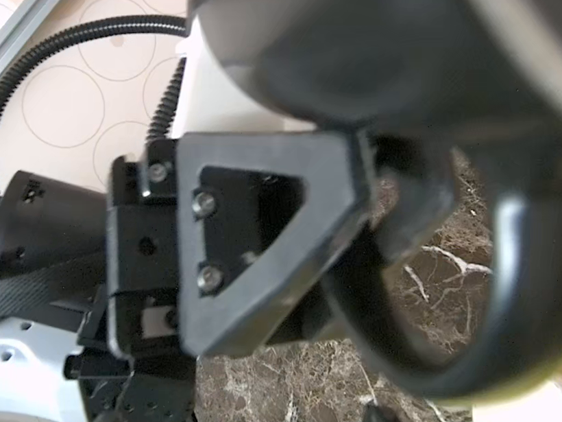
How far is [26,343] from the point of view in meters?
0.243

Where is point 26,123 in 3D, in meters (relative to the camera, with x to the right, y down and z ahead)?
(-0.338, -0.109, 0.576)

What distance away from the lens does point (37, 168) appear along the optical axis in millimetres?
601

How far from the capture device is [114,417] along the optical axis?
9.0 centimetres

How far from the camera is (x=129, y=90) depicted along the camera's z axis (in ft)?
2.042

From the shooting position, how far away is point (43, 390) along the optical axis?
0.821 ft

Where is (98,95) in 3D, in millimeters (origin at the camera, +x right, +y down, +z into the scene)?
(-253, -149, 605)

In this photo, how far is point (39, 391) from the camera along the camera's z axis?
0.820 feet

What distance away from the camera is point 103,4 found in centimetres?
57.0

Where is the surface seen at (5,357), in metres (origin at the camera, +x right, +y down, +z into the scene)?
(-0.151, 0.074, 0.246)

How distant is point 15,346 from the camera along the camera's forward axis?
0.244 meters

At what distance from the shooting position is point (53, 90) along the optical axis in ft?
1.895

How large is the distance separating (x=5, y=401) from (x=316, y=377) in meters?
0.330
